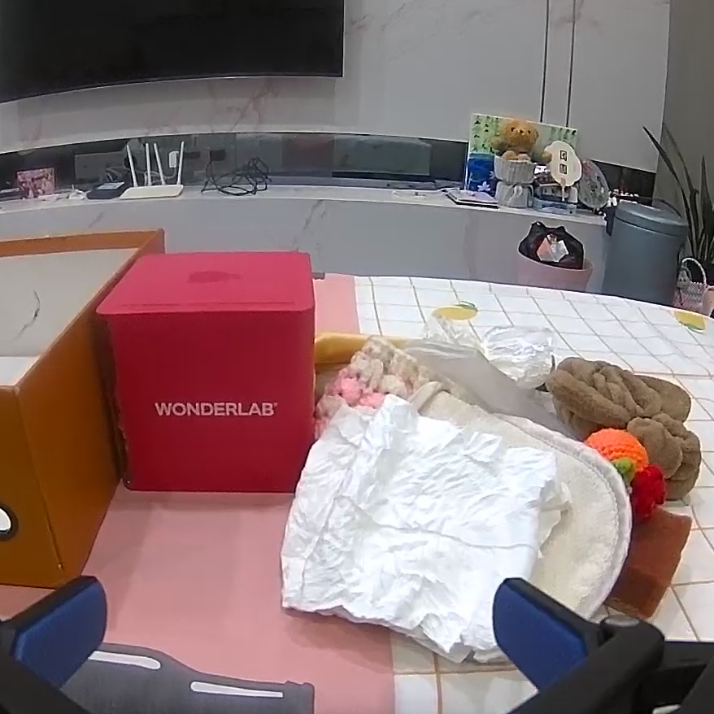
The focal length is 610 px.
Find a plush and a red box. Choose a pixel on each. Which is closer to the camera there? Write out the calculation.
Plush: at (594, 397), depth: about 35.9 cm
Red box: at (214, 334), depth: about 31.4 cm
Compare the depths: 31.4 < 35.9
Answer: red box
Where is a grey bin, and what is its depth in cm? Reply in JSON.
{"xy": [647, 239], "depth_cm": 151.2}
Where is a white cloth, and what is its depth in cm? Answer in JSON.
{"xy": [413, 514], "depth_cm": 29.3}
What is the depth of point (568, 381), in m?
0.365
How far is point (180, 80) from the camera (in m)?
1.759
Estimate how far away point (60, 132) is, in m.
1.864
